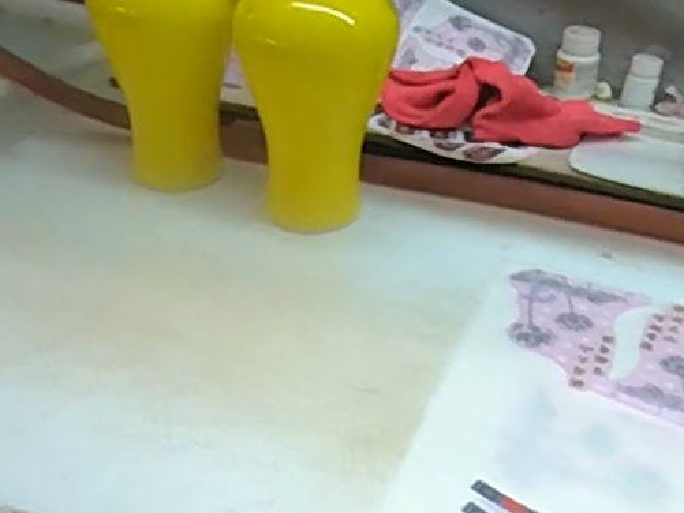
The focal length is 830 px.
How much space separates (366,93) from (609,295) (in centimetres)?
21.0

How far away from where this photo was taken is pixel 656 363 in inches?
19.13

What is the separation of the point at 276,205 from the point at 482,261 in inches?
6.10

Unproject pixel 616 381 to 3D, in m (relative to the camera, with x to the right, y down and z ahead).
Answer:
(0.157, 0.071, 0.473)

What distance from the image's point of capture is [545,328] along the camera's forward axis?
512 mm

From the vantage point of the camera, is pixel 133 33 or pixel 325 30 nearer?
pixel 325 30

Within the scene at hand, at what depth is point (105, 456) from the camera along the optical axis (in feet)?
1.36

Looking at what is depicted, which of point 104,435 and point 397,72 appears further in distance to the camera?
point 397,72

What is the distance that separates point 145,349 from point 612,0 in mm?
567

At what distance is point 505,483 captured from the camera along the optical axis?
0.41 m

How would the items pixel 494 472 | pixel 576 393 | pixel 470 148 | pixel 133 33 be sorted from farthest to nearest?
pixel 470 148 → pixel 133 33 → pixel 576 393 → pixel 494 472

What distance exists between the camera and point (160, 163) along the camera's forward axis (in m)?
0.66

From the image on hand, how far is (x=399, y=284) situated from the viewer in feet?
1.84

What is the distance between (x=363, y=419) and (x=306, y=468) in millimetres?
45

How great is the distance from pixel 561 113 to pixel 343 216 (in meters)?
0.23

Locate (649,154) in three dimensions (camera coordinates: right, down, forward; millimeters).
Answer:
(254, -84, 686)

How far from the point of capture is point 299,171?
592 millimetres

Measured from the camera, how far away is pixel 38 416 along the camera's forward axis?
44.0cm

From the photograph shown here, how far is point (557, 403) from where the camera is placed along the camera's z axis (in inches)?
17.98

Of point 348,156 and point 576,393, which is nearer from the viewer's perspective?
point 576,393

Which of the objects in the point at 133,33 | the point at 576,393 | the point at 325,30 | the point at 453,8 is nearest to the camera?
the point at 576,393

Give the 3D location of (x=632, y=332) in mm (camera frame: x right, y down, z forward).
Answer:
(179, 47, 510)

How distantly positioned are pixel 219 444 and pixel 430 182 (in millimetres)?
308
